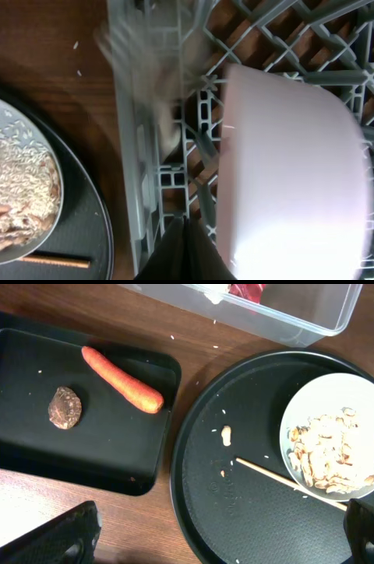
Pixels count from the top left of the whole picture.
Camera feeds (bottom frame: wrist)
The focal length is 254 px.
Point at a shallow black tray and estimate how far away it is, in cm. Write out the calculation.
Pixel: (4, 446)
Opposite edges: (49, 477), (80, 333)
Size in pixels = sqrt((80 - 49)^2 + (477 - 333)^2) = 147 px
Real size ≈ 19.8 cm
Depth = focal length * real size / size in pixels = 254 * 19.8 / 147 = 34.2 cm
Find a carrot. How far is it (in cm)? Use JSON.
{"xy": [122, 379], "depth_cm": 33.5}
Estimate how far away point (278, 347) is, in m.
0.384
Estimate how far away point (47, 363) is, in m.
0.349
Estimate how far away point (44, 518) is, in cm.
34.6
